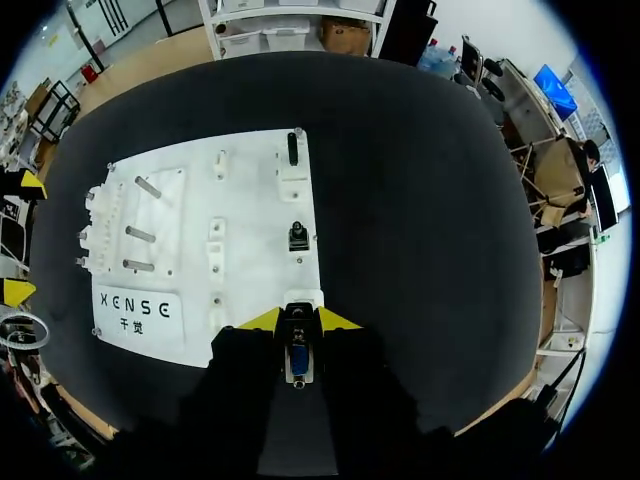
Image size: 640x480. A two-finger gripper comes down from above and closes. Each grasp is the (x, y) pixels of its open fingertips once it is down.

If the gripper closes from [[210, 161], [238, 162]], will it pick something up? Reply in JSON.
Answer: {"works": true}

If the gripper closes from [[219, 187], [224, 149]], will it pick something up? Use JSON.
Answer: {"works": false, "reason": "slips"}

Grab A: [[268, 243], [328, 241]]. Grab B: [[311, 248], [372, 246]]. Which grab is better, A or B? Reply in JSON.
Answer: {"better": "A", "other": "finger_hits_object"}

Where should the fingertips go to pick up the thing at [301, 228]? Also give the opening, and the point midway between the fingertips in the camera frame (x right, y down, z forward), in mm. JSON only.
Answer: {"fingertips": [[276, 240], [321, 240]], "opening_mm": 40, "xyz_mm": [-8, 6, 190]}

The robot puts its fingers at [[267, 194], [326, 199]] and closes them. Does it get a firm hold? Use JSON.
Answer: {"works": false, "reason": "slips"}

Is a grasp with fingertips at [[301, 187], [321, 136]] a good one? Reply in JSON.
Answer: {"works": false, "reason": "slips"}

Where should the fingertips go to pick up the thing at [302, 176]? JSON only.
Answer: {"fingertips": [[278, 135], [317, 193]]}

